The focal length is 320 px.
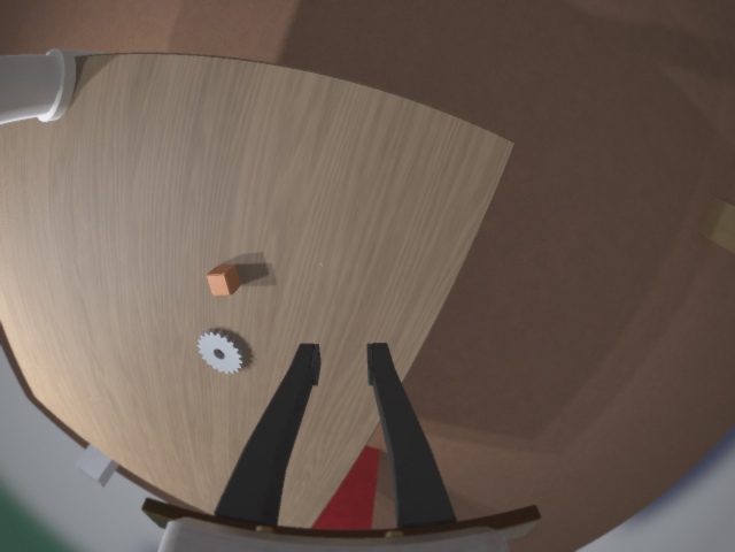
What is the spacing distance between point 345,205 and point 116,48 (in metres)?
1.556

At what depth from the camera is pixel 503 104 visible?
85.1 centimetres

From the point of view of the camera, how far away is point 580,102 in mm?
798

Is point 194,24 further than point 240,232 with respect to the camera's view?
Yes

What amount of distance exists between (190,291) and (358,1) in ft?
3.348

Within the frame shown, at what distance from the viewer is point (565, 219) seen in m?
0.979

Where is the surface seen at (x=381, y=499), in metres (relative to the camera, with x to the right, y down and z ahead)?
(0.104, 1.614, 1.897)

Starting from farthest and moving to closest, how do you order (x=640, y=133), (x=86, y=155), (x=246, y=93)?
(x=640, y=133), (x=86, y=155), (x=246, y=93)

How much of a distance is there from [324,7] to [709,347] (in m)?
2.675

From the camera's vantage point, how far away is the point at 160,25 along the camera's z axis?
790mm

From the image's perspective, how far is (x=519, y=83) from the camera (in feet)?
2.662

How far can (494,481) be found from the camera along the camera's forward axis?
1698mm

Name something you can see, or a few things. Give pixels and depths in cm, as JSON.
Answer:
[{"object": "block", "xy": [223, 280], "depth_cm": 25.3}, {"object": "gear", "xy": [223, 344], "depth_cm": 30.2}]

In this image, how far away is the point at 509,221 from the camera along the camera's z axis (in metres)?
1.013

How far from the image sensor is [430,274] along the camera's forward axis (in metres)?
0.254

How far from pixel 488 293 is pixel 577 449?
1.432 meters

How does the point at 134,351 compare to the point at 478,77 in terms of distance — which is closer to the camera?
the point at 134,351

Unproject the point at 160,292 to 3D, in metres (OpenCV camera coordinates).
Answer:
(-0.226, 0.018, 0.295)
